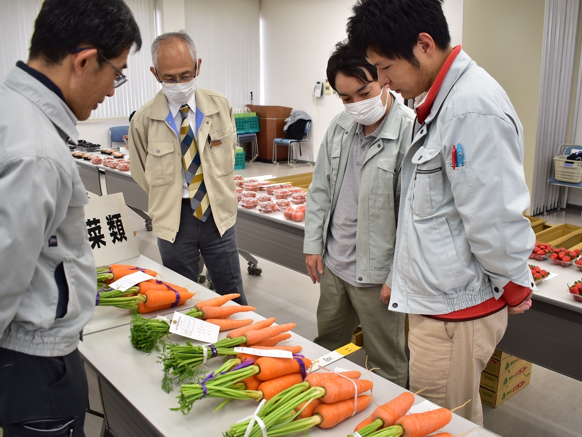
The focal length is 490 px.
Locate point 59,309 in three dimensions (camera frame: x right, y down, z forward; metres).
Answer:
(-0.51, 0.20, 1.06)

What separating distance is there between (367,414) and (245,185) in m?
2.81

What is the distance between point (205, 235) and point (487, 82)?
1577 millimetres

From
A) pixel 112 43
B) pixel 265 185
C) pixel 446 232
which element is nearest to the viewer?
pixel 112 43

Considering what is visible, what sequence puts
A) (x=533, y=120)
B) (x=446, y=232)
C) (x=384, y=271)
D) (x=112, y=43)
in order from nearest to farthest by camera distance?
(x=112, y=43) < (x=446, y=232) < (x=384, y=271) < (x=533, y=120)

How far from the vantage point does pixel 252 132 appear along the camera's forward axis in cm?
1020

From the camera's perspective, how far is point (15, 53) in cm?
829

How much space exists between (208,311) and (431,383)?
78 centimetres

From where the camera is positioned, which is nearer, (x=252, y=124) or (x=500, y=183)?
(x=500, y=183)

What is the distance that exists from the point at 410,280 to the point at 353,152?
73 cm

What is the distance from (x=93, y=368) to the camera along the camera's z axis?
1523mm

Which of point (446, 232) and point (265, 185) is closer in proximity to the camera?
point (446, 232)

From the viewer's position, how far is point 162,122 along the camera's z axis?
2357mm

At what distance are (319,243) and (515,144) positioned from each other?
99 centimetres

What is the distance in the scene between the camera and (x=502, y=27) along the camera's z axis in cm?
573

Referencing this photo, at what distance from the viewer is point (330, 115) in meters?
9.67

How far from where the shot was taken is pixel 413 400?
49.4 inches

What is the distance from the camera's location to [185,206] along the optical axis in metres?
2.41

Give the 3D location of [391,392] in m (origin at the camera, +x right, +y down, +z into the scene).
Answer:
(0.28, 0.49, 1.38)

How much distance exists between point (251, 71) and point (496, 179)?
10.5m

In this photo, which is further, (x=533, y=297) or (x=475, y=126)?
(x=533, y=297)

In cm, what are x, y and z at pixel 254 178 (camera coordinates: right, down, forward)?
(-32, -34, 424)

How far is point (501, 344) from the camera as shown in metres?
2.25
